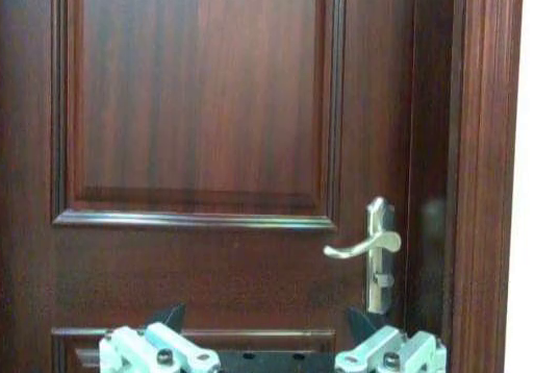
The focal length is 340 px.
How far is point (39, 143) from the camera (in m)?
0.503
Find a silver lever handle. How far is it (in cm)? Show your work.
Position in the image: (388, 240)
Opposite edges: (323, 250), (401, 240)
Span in the image = √((401 − 323)² + (250 − 240)²) = 79 px
True span ≈ 11.6 cm
Distance from the camera = focal length × true span ÷ span in the image = 340 × 11.6 ÷ 79 = 49.9 cm
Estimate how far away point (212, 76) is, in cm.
52.0
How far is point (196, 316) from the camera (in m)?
0.532
